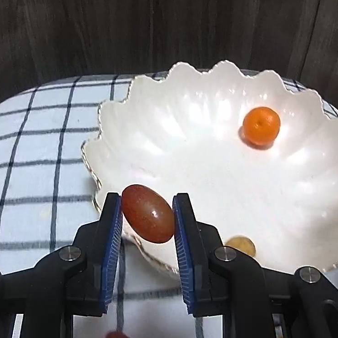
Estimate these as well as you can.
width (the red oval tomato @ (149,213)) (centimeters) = 1.8
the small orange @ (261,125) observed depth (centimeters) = 30.0
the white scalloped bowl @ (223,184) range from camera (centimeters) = 28.1
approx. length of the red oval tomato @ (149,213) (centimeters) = 2.8
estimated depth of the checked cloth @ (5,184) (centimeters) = 28.0
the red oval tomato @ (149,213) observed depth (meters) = 0.106
